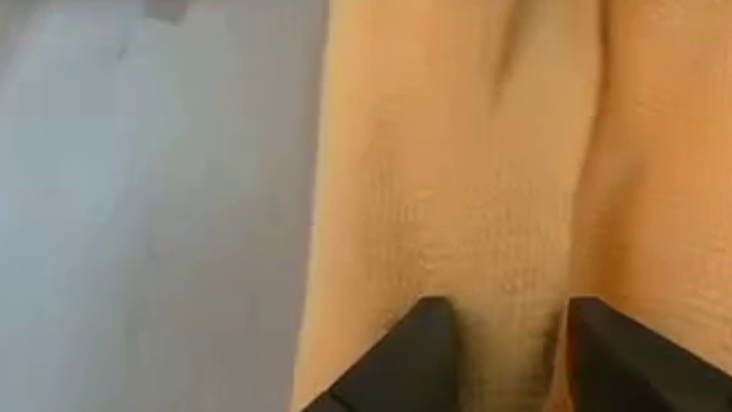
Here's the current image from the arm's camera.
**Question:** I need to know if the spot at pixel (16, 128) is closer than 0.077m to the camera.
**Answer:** Nope.

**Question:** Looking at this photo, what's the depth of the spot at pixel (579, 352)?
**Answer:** The camera is 0.09m from the spot at pixel (579, 352).

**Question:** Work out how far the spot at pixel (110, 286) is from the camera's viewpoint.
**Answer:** About 0.13m from the camera.

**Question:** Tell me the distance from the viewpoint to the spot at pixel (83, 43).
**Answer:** About 0.15m from the camera.

